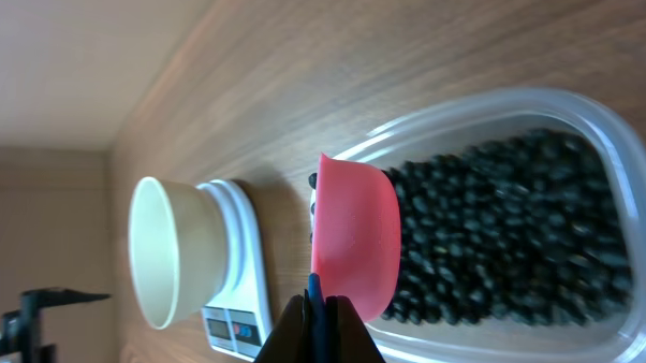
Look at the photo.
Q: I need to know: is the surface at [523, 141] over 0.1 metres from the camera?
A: yes
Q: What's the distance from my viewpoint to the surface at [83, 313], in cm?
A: 92.1 centimetres
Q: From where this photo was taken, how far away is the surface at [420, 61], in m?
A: 0.245 metres
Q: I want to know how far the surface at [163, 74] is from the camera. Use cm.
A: 63.6 centimetres
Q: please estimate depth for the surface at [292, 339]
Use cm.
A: 6.7 centimetres
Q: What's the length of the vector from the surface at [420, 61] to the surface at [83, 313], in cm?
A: 107.6 centimetres
